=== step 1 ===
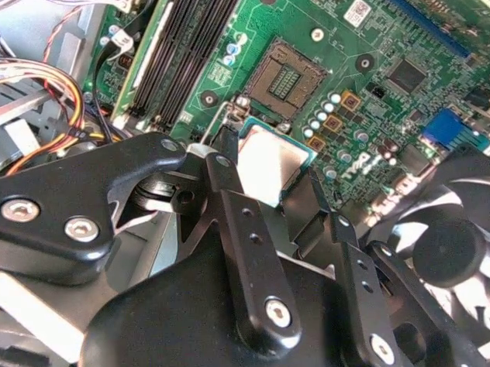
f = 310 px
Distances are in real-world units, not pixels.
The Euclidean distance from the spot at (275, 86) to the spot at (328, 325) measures 6.5 inches.
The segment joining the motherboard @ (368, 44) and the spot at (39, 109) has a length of 9.3 inches.
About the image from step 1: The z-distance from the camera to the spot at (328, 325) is 3.0 inches.
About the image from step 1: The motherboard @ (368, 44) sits 7.6 inches from the camera.
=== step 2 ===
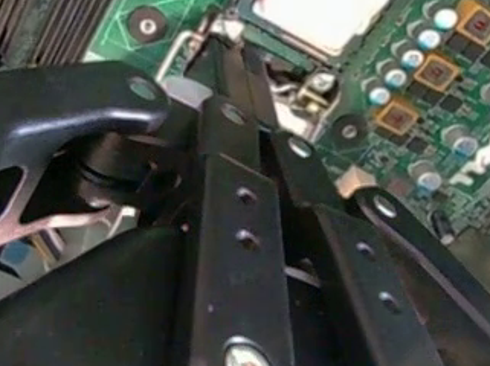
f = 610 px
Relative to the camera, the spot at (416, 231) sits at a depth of 4.9 inches.
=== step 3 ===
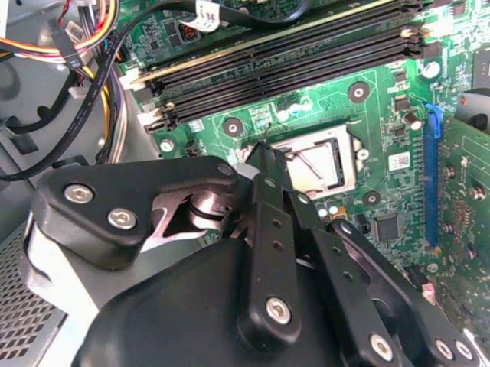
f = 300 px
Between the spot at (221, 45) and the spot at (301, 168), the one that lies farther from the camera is the spot at (301, 168).
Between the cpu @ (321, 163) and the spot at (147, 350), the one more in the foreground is the spot at (147, 350).
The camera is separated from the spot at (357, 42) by 6.1 inches.
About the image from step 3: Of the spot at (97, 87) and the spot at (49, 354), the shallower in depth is the spot at (49, 354).
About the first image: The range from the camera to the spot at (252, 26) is 7.5 inches.
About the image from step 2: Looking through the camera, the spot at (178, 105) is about 4.8 inches away.
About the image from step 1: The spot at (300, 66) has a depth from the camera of 7.9 inches.
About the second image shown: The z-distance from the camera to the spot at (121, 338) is 2.7 inches.
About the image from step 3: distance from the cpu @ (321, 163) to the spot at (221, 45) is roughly 3.6 inches
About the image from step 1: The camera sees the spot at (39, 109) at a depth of 8.9 inches.
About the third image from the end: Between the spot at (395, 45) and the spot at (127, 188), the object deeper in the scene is the spot at (395, 45).
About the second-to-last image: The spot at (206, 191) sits 3.6 inches from the camera.
